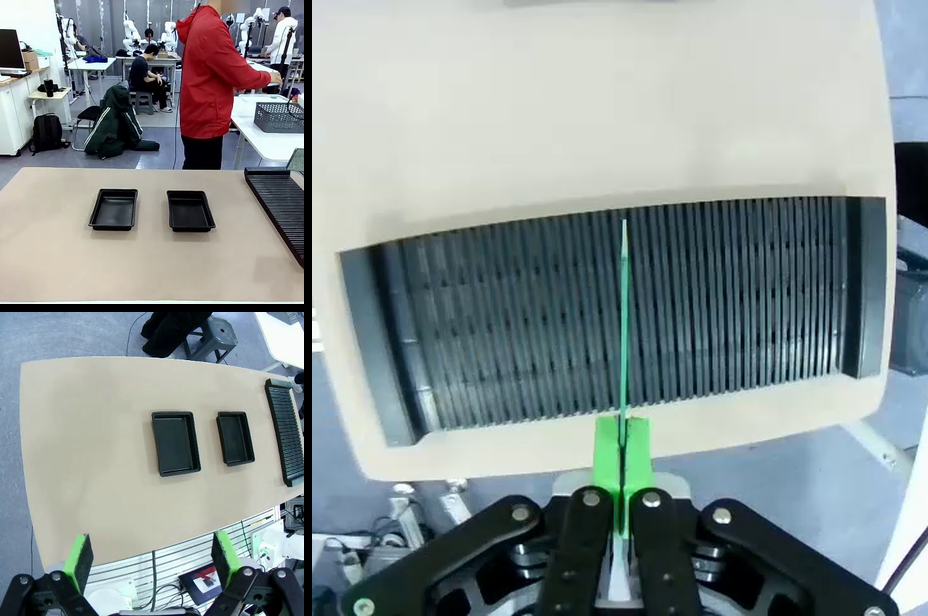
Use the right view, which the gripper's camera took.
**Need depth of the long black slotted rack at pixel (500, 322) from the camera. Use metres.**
0.38 metres.

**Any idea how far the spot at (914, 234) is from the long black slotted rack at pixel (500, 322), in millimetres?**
1568 millimetres.

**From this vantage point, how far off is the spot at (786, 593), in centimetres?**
8 centimetres.

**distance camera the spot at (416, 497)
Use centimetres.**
139 centimetres.

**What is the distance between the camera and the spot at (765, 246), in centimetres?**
39 centimetres.

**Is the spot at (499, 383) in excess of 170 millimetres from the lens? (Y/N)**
Y.

